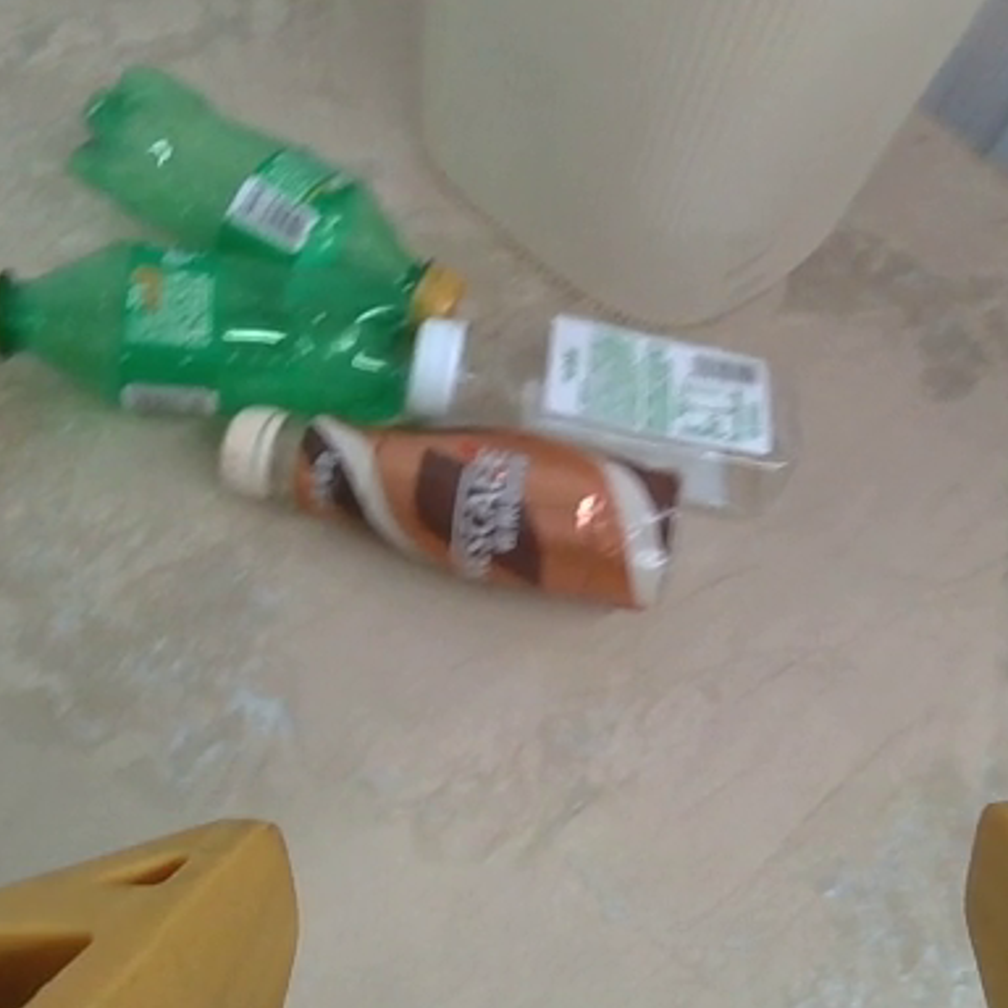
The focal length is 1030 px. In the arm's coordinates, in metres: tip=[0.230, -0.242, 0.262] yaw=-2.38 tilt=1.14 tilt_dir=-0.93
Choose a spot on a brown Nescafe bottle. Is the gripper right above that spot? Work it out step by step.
Brown Nescafe bottle: pixel (505, 507)
Going straight down, the gripper lands: below the picture
Gap right in the picture: about 0.010 m
Gap up in the picture: about 0.177 m
Picture right, in the arm's axes = (cos(yaw), sin(yaw)) = (cos(-2.38), sin(-2.38)) = (-0.724, -0.690)
Picture up, in the arm's axes = (-sin(yaw), cos(yaw)) = (0.690, -0.724)
Move = gap right * picture right + gap up * picture up = 0.010 * (-0.724, -0.690) + 0.177 * (0.690, -0.724) = (0.115, -0.135) m
Goal = tip + move = (0.230, -0.242) + (0.115, -0.135) = (0.345, -0.377) m
Length of the move = sqrt(0.115^2 + (-0.135)^2) = 0.177 m
Lined up (within 0.02 m)? 0.177 >= 0.02, so no
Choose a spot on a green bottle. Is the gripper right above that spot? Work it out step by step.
Green bottle: pixel (219, 185)
Going straight down, the gripper lands: below the picture
Gap right in the picture: about -0.115 m
Gap up in the picture: about 0.306 m
Picture right, in the arm's axes = (cos(yaw), sin(yaw)) = (cos(-2.38), sin(-2.38)) = (-0.724, -0.690)
Picture up, in the arm's axes = (-sin(yaw), cos(yaw)) = (0.690, -0.724)
Move = gap right * picture right + gap up * picture up = -0.115 * (-0.724, -0.690) + 0.306 * (0.690, -0.724) = (0.294, -0.142) m
Goal = tip + move = (0.230, -0.242) + (0.294, -0.142) = (0.524, -0.384) m
Length of the move = sqrt(0.294^2 + (-0.142)^2) = 0.326 m
Lined up (within 0.02 m)? 0.326 >= 0.02, so no
